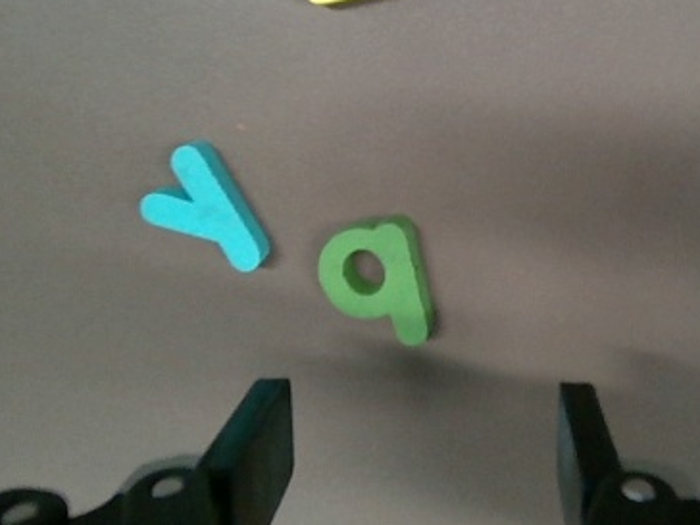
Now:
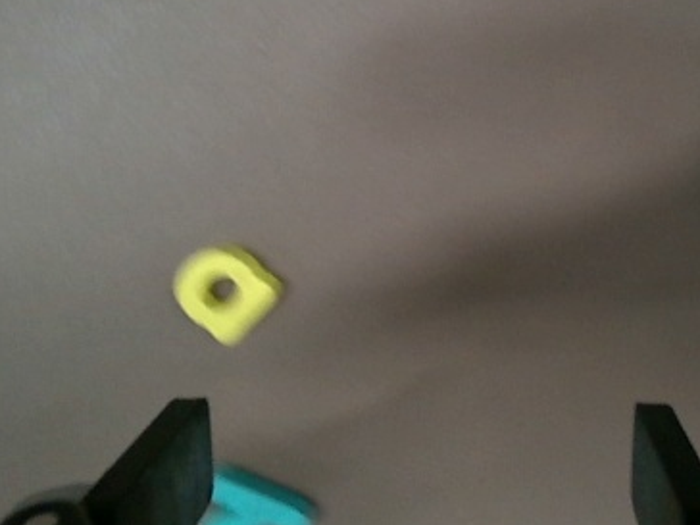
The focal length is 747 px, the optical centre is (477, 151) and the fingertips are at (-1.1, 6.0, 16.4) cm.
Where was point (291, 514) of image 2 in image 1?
[243, 236]
